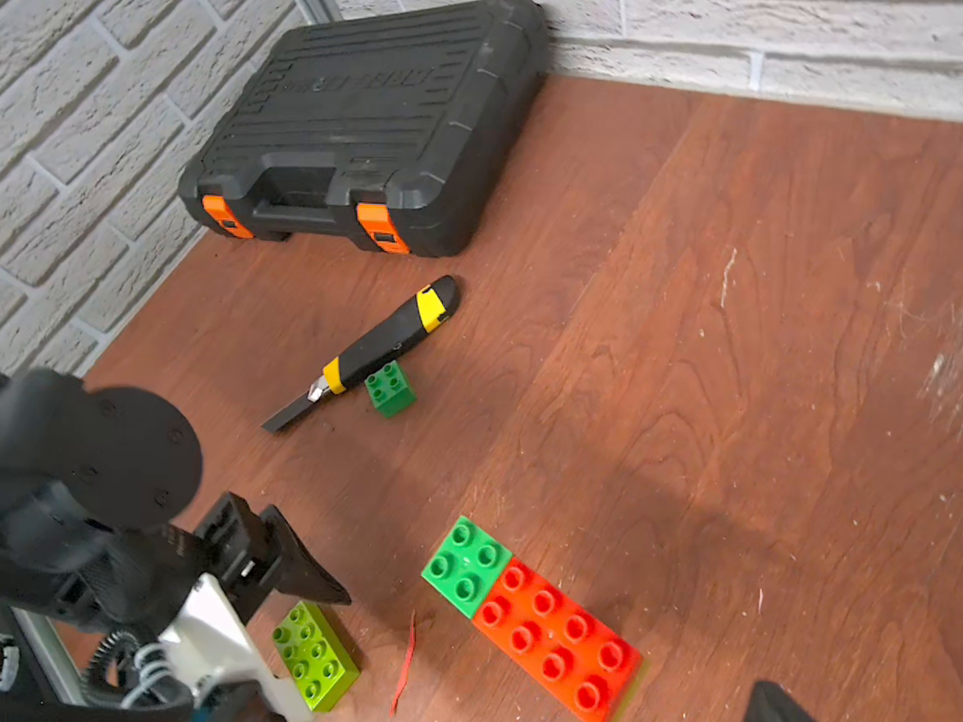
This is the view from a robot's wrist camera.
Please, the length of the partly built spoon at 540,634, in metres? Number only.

0.093

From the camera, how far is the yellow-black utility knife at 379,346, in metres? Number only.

0.482

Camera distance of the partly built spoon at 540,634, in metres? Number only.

0.221

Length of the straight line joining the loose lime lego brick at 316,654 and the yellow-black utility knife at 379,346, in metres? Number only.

0.232

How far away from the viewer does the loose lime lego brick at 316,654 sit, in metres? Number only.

0.372

